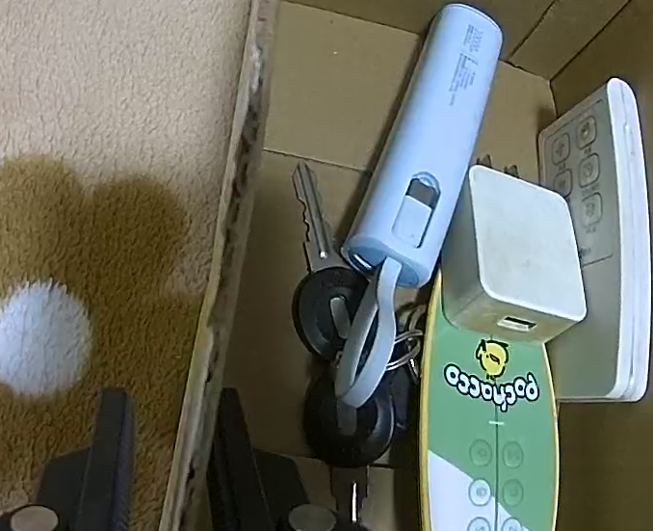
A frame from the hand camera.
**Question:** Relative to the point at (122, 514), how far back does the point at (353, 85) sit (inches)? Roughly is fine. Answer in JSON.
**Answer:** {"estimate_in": 5}

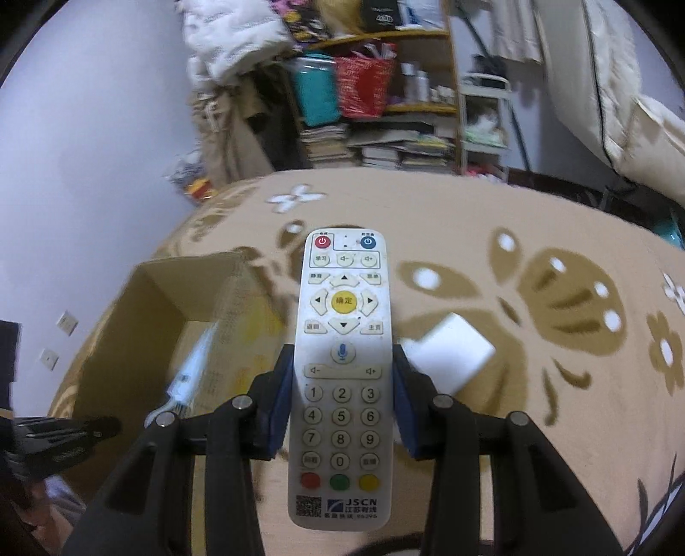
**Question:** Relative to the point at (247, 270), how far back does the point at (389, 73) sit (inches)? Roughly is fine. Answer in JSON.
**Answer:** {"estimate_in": 20}

